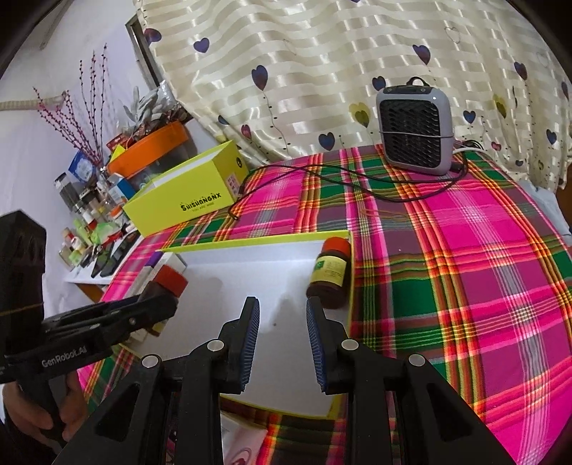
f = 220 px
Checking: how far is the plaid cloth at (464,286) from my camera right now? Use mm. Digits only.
139
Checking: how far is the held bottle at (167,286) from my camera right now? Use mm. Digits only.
156
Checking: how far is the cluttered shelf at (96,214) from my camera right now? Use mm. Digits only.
689
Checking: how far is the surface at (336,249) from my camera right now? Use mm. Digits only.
180
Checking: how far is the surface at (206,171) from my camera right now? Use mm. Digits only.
354
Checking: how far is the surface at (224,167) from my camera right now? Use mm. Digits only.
382
